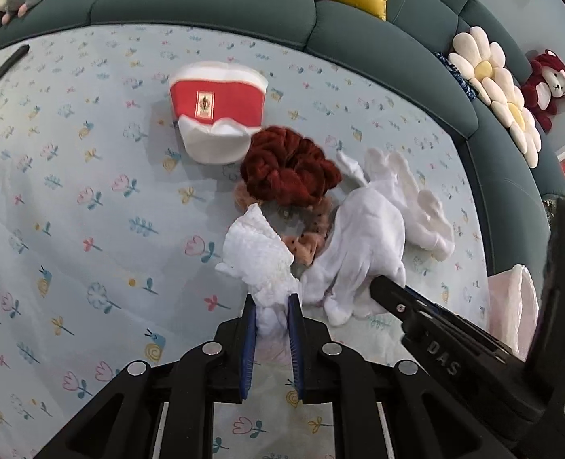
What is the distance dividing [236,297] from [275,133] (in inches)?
4.53

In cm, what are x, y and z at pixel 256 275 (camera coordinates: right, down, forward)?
(-1.2, 2.1, 11.5)

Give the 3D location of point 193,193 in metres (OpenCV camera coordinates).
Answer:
(-0.065, -0.026, 0.173)

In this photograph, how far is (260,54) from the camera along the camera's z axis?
0.866 ft

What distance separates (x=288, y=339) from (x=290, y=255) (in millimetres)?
42

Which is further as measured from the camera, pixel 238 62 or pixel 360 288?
pixel 238 62

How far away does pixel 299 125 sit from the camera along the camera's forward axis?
0.232 metres

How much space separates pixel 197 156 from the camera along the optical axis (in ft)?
0.562

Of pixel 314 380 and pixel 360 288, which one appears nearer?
pixel 314 380

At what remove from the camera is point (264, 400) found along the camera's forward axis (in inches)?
5.36

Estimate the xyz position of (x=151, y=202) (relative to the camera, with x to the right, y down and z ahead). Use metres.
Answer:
(-0.093, -0.020, 0.160)

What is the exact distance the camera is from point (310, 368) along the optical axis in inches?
2.76

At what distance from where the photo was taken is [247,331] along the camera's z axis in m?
0.086

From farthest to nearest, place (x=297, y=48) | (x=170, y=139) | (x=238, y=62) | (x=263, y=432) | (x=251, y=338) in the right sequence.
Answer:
(x=297, y=48) → (x=238, y=62) → (x=170, y=139) → (x=263, y=432) → (x=251, y=338)

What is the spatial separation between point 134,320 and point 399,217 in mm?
214

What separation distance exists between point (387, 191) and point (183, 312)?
19.3 centimetres

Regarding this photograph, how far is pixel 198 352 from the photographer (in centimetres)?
7.2

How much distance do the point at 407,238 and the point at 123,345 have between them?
0.239 meters

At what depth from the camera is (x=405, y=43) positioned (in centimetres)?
61.2

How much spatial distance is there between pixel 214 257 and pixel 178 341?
61mm

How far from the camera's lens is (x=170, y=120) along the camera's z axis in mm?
188

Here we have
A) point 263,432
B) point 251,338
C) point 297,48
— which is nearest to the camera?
point 251,338

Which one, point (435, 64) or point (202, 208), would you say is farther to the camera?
point (435, 64)
